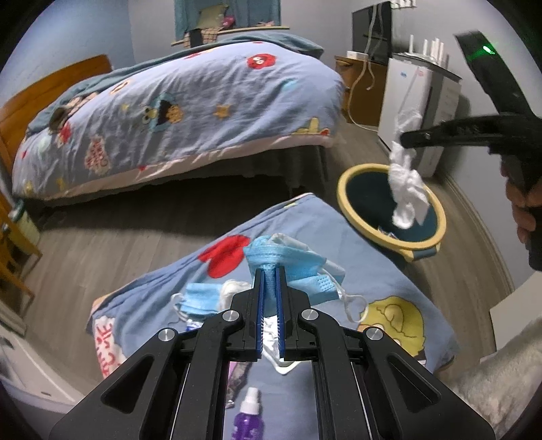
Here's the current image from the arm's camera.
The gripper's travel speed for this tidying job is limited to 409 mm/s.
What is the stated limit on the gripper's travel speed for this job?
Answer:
409 mm/s
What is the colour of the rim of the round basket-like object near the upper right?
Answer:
The rim is yellowish-tan.
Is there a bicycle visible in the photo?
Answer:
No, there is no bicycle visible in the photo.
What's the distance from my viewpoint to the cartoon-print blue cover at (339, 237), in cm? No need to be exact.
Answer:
35 centimetres
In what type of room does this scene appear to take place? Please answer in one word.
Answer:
Bedroom
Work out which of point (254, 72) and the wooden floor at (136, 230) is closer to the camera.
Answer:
point (254, 72)
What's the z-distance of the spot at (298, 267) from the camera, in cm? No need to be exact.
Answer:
13 centimetres
